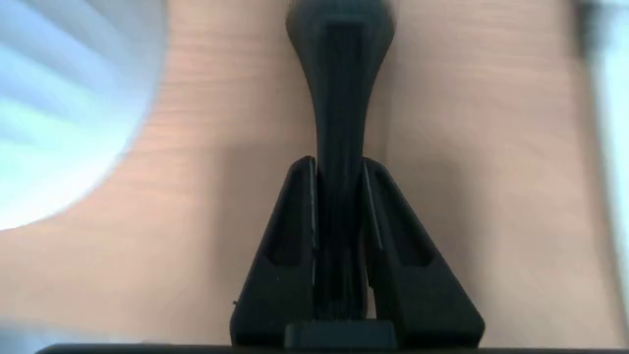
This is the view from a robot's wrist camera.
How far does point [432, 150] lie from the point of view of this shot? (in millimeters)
129
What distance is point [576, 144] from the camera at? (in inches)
4.9
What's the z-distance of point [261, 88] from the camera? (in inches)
5.5
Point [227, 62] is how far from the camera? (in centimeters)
14.2
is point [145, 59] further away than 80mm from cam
Yes.
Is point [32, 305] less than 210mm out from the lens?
Yes.
